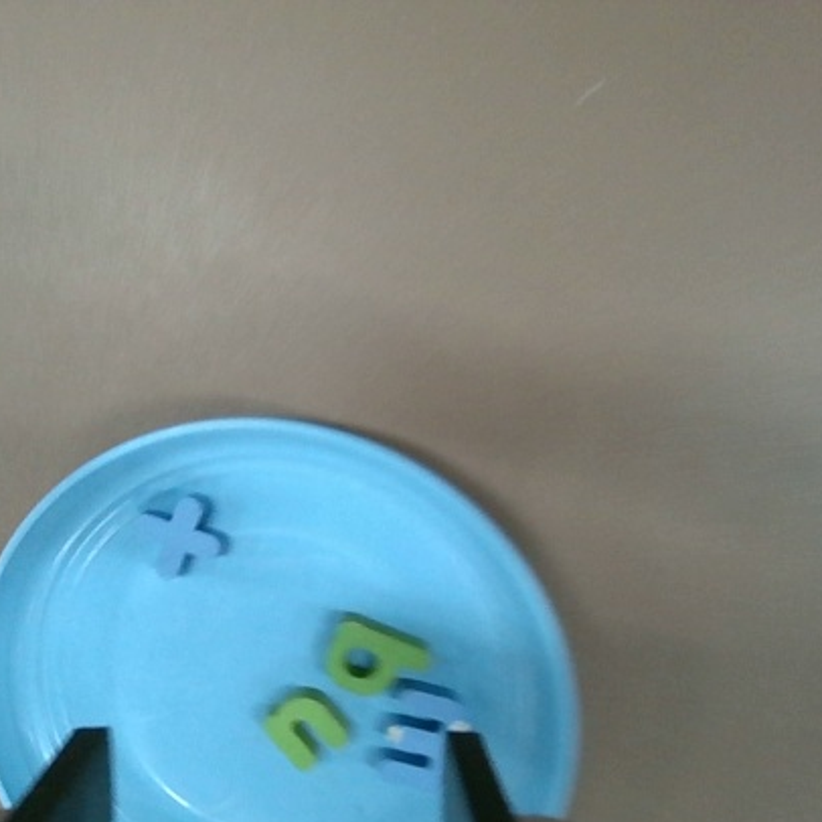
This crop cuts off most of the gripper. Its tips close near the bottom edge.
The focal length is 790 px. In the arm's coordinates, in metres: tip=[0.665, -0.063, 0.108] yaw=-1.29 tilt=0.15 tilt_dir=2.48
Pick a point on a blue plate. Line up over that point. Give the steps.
Blue plate: at (369, 679)
Where the gripper would land: (331, 625)
Gap right in the picture ≈ 0.013 m
Gap up in the picture ≈ -0.016 m
Picture right, in the arm's axes = (cos(yaw), sin(yaw)) = (cos(-1.29), sin(-1.29)) = (0.277, -0.961)
Picture up, in the arm's axes = (-sin(yaw), cos(yaw)) = (0.961, 0.277)
Move = gap right × picture right + gap up × picture up = 0.013 × (0.277, -0.961) + (-0.016) × (0.961, 0.277) = (-0.012, -0.017) m
Goal = tip + move = (0.665, -0.063) + (-0.012, -0.017) = (0.653, -0.080) m
Distance to move = √((-0.012)² + (-0.017)²) = 0.021 m
Lined up before moving (within 0.02 m)? 0.021 ≥ 0.02, so no
